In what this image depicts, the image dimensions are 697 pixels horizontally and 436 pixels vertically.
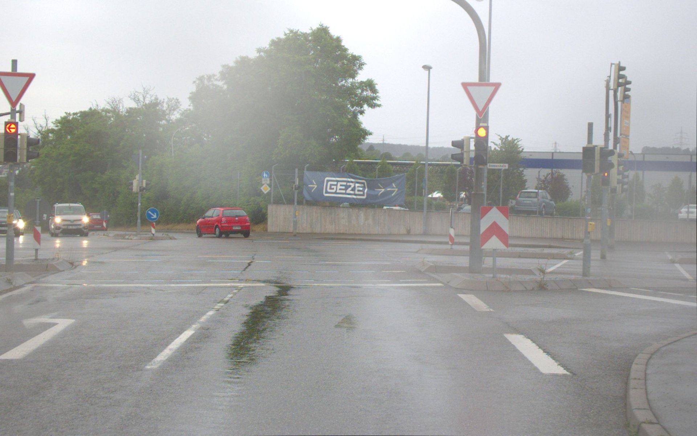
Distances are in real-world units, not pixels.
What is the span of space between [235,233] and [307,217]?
3892 mm

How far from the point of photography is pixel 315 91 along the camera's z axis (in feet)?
223

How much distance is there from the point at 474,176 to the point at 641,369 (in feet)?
45.4

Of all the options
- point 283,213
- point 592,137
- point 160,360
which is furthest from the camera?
point 283,213

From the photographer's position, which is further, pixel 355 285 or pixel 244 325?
pixel 355 285

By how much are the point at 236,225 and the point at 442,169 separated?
37.5 metres

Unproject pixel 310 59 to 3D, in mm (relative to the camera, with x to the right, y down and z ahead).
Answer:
(-1872, -8185, 66341)

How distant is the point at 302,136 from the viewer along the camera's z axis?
67.5m

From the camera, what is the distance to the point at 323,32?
67347 millimetres

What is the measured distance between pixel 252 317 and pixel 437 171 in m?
10.3

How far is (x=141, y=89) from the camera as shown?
83.0ft

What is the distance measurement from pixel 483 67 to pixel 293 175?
45.4 metres

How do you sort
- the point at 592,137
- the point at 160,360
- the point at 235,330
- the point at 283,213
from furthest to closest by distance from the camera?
the point at 283,213 → the point at 592,137 → the point at 235,330 → the point at 160,360

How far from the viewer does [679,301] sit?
21731 millimetres

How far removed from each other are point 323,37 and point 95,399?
61.3 metres

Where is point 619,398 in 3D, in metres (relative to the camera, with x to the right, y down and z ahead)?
(2.17, 1.46, 9.89)

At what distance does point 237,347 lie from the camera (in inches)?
497

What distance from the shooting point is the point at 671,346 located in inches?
549

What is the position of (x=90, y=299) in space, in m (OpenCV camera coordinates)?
(-3.87, 1.29, 18.87)

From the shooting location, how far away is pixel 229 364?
11.5 meters

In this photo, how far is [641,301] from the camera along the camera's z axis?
21.3m

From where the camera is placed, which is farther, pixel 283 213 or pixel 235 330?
pixel 283 213

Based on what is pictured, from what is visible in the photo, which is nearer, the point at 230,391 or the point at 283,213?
the point at 230,391
